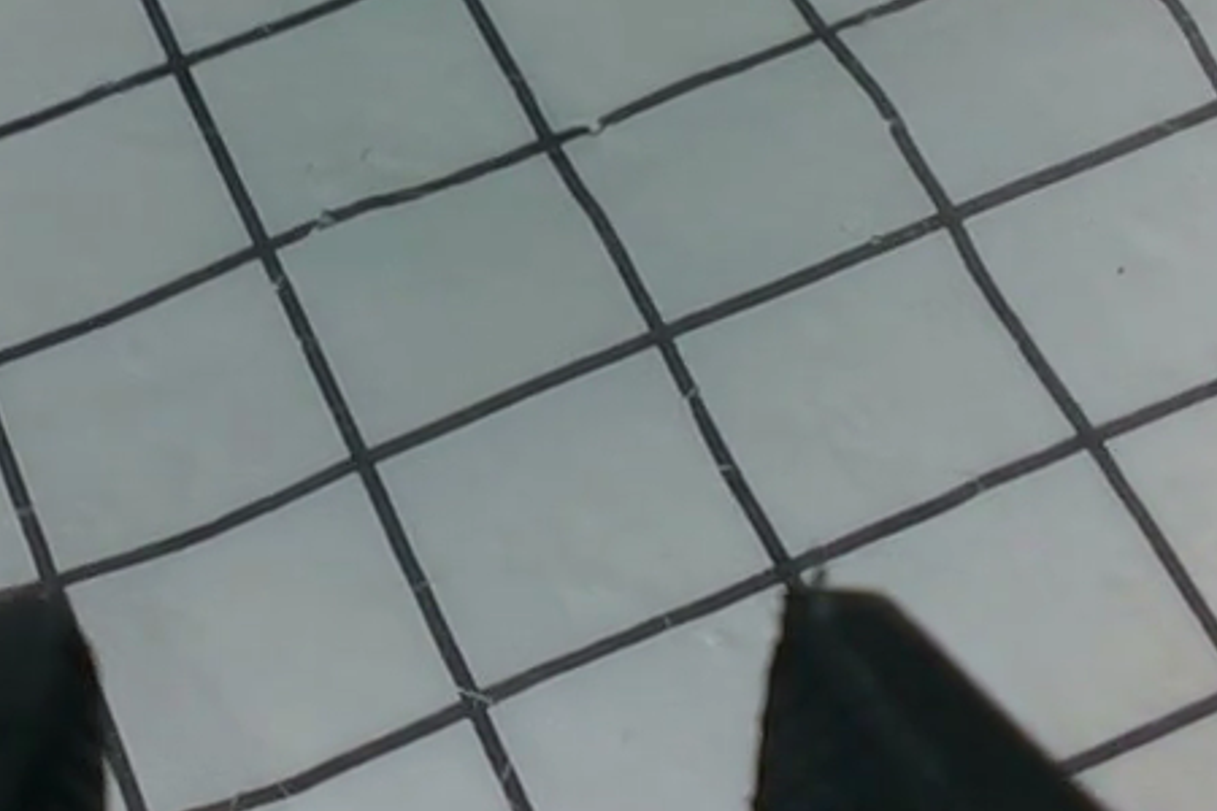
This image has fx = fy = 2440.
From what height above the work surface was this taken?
326 mm
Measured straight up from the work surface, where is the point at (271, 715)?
0 mm
